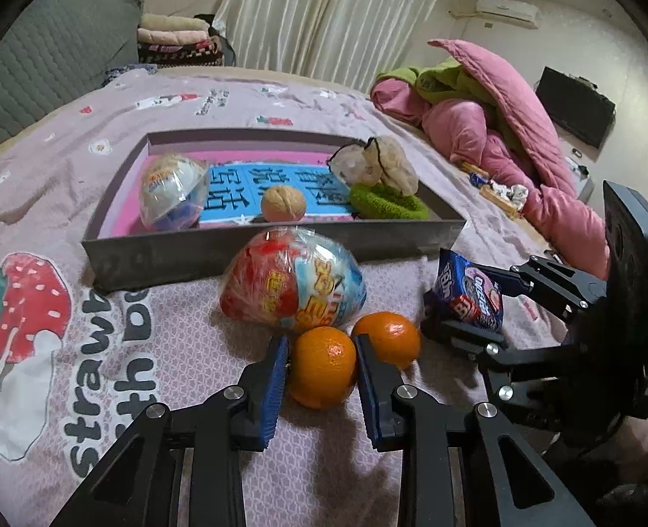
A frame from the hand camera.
Q: Let me know the depth of the tray @ [198, 256]. (in centimetres) Answer in a sentence.
A: It's roughly 13.8 cm from the lens.
Q: Where in the image can you see the bedspread?
A: [177, 344]
Q: Find the distance between the spot at pixel [109, 334] and the camera. (in centimetres) Answer in a sentence.
A: The depth is 10.2 cm.
